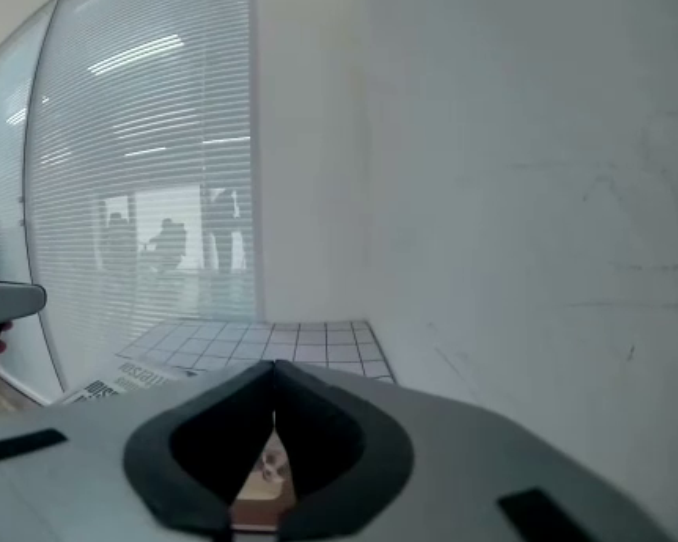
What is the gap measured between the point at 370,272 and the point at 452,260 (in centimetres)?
35.6

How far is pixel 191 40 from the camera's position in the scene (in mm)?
417

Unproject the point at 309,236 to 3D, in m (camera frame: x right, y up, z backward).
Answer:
(-0.072, 0.086, -0.582)

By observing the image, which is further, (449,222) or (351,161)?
(351,161)

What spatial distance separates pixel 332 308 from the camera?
24.82 inches

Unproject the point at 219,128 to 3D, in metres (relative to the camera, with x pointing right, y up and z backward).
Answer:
(-0.302, 0.384, -0.506)

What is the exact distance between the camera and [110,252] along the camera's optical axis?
0.537m

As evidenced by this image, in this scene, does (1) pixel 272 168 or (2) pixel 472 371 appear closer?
(2) pixel 472 371

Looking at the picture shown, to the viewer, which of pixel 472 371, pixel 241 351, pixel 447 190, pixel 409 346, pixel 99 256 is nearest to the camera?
pixel 472 371

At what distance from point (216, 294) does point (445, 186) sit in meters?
0.611

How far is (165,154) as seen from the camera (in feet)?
1.650

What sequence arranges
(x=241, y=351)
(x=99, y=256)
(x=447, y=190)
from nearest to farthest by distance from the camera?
(x=447, y=190) → (x=241, y=351) → (x=99, y=256)

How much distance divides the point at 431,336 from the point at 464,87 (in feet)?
0.941

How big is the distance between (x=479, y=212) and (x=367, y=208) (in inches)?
15.28

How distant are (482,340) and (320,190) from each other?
0.468 metres

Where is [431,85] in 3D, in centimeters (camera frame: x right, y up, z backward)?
(12.8, 22.2, -24.7)

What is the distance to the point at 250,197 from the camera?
56.4cm

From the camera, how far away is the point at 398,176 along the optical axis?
39.9cm

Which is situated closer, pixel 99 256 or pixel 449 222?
pixel 449 222

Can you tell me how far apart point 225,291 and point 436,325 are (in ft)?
1.772

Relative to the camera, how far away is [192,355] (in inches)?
17.26

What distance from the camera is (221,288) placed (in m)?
0.613

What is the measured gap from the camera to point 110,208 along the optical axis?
0.507 meters
